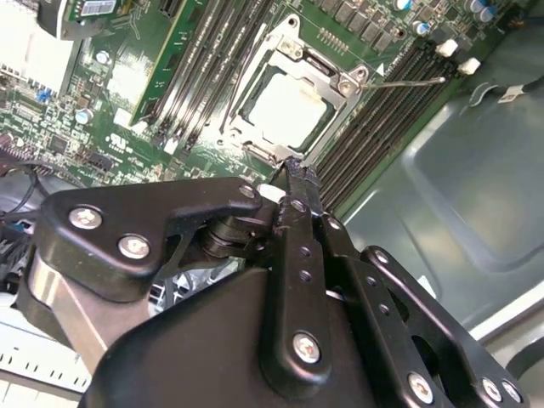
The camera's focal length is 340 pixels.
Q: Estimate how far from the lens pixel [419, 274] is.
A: Approximately 0.188m.
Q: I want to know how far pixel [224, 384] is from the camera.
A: About 0.056m.
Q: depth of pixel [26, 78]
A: 0.220m or so.
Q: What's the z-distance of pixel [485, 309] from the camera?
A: 0.141m, roughly.
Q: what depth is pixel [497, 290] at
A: About 0.142m.
